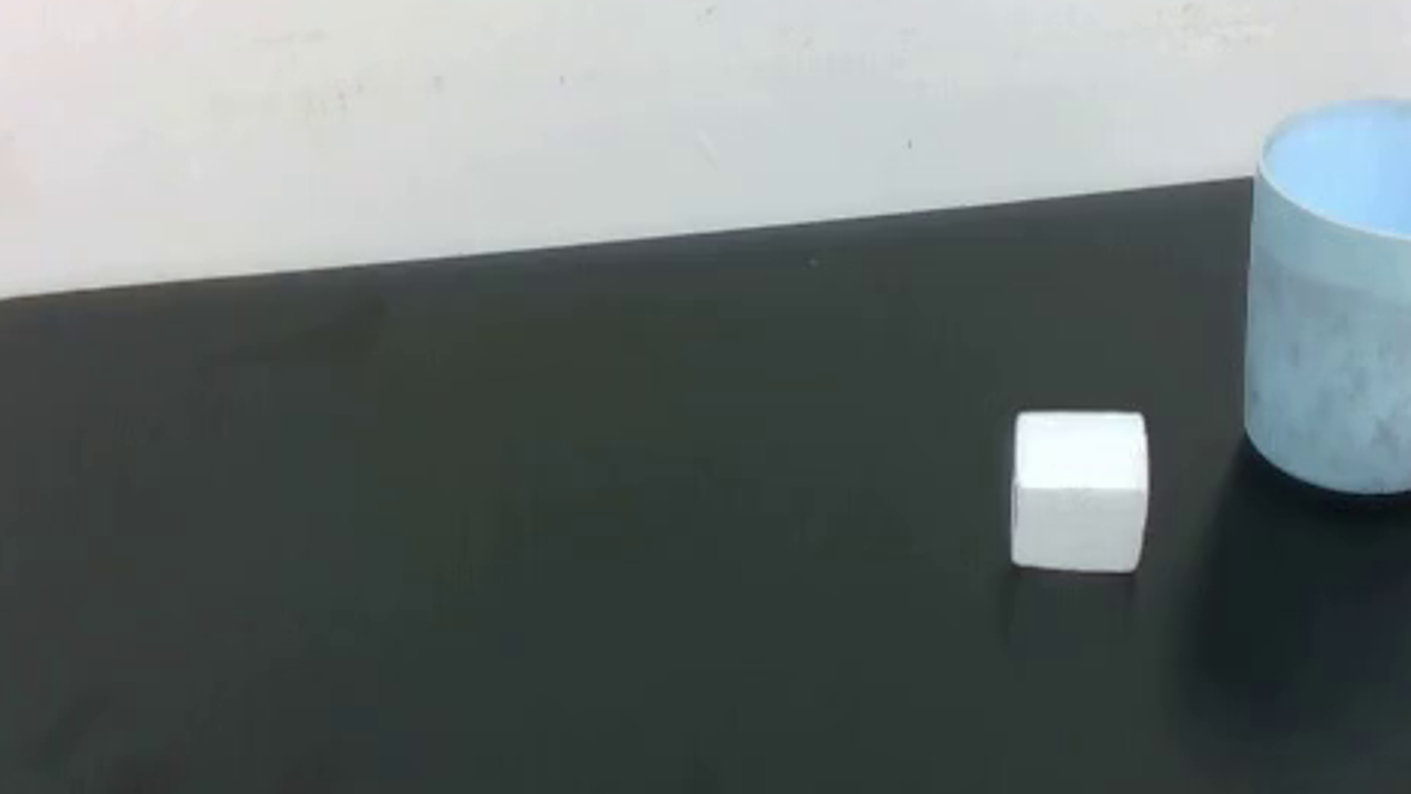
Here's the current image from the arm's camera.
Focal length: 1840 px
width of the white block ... 34 mm
